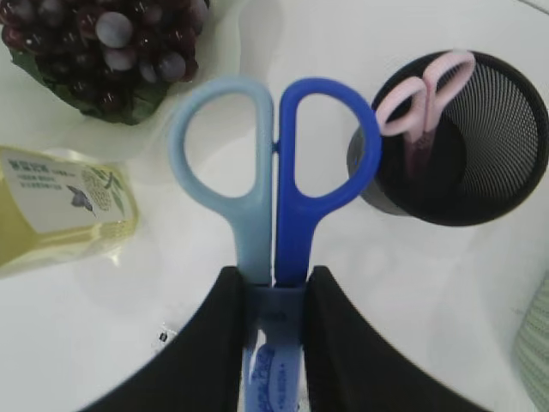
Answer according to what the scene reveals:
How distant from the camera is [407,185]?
11.34 inches

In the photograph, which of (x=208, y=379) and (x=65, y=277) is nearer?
(x=208, y=379)

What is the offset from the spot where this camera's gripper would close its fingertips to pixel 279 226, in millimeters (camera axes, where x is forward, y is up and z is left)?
(-18, 16, -2)

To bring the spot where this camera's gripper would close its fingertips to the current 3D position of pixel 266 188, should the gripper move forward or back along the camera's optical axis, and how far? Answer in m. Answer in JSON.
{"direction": "back", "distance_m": 0.019}

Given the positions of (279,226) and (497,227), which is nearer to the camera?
(279,226)

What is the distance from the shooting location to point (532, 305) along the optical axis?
278 millimetres

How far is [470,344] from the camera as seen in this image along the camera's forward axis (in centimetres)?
28.6

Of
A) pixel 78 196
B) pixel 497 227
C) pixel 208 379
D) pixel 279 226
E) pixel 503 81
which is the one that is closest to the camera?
pixel 208 379

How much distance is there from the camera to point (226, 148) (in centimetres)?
30.6

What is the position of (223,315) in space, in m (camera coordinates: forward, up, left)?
(0.089, -0.026, 0.011)

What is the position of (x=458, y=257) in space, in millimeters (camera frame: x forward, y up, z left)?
(288, -46, -124)

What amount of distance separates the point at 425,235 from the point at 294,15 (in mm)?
182

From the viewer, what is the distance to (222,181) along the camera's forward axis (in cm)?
30.5

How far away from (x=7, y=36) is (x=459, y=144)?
0.29m

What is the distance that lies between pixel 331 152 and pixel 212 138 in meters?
0.09

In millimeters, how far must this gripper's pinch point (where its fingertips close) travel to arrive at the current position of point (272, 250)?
18

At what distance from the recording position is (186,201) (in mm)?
307

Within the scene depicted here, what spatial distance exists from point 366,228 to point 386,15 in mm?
151

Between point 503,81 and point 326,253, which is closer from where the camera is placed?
point 503,81

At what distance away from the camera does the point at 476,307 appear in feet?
0.94

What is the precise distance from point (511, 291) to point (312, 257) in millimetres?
134

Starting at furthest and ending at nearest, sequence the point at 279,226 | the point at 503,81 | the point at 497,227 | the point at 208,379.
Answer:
1. the point at 497,227
2. the point at 503,81
3. the point at 279,226
4. the point at 208,379

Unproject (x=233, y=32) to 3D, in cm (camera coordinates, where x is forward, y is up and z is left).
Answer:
(24.9, 9.3, 2.5)

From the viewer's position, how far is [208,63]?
28.0cm

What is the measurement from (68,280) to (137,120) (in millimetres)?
130

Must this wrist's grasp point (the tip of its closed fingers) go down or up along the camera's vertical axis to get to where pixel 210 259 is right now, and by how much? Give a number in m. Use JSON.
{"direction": "down", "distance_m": 0.025}

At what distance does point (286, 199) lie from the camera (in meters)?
0.10
